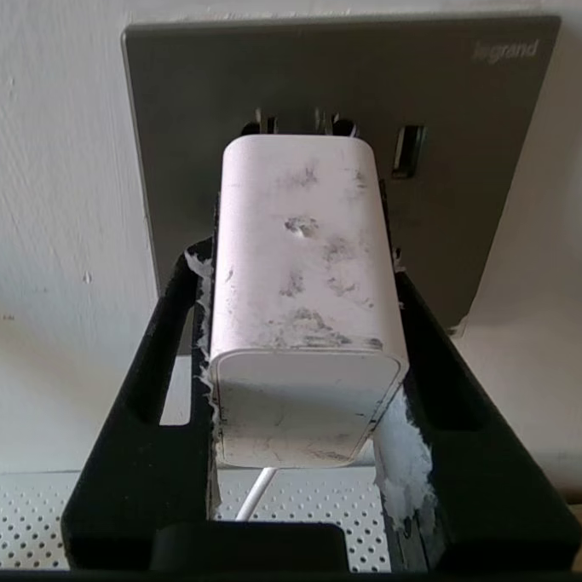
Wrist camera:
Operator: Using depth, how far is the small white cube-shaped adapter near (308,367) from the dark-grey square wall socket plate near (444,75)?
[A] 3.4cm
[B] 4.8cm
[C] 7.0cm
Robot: C
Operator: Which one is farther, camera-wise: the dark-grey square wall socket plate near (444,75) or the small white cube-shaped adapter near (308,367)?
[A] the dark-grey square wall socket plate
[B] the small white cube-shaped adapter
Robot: A
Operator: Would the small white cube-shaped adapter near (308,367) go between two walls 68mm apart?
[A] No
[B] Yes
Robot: B
